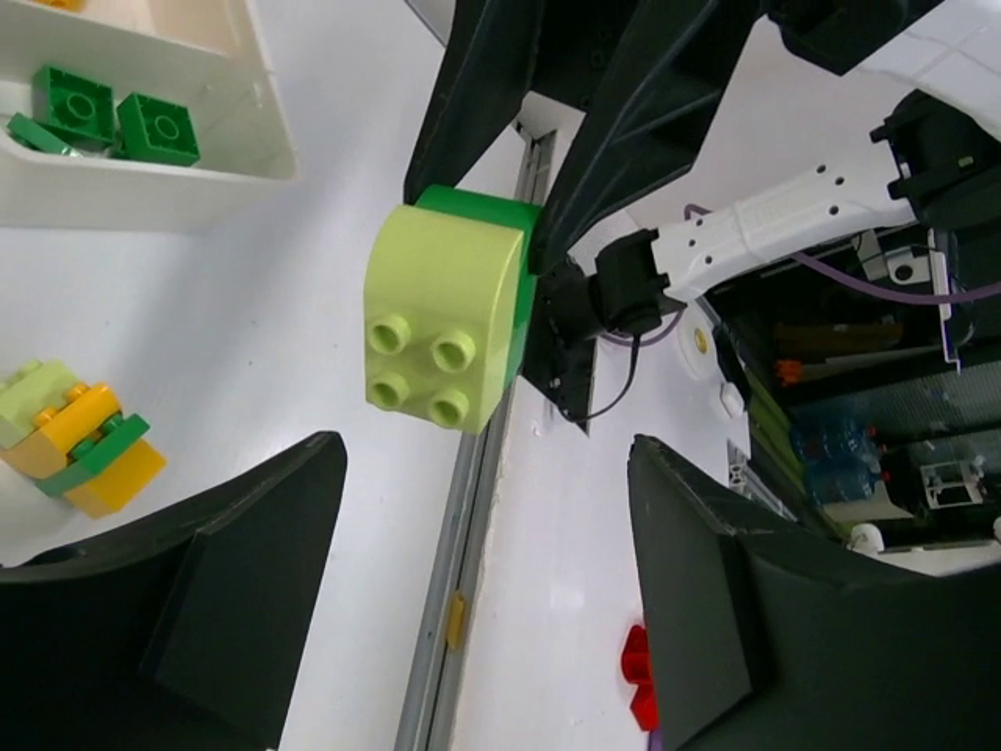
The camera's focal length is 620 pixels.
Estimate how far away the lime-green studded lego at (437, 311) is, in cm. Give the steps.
Real span ~ 4.9 cm
Edge pixels: (423, 418), (451, 215)
Apparent span = sqrt((451 - 423)**2 + (418 - 215)**2) = 205 px
Distance from the camera = focal length * real span / apparent span = 620 * 4.9 / 205 = 14.8 cm
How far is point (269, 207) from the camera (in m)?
0.431
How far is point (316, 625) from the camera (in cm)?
37.7
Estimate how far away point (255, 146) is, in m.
0.357
